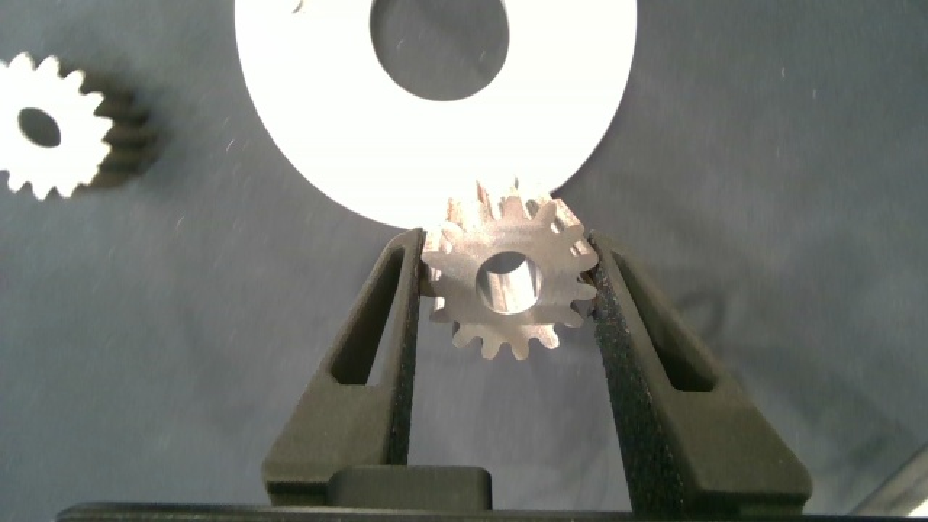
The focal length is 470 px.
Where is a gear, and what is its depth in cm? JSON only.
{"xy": [508, 297], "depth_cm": 11.5}
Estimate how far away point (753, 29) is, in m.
0.17
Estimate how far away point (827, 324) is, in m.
0.20
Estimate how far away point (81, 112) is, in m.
0.15
